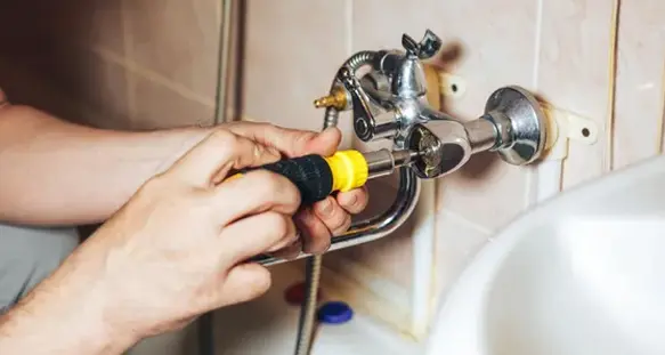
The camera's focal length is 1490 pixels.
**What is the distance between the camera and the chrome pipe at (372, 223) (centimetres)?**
Estimated at 119.4 cm.

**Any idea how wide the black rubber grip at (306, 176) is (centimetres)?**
Close to 3.4 cm.

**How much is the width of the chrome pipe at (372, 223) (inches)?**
It's about 0.7 in across.

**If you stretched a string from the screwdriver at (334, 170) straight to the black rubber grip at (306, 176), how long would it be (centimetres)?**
I'd say 3.0 cm.

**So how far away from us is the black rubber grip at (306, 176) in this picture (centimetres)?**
Its depth is about 100.8 cm.

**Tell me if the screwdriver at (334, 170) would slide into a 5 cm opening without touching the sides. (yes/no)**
Yes

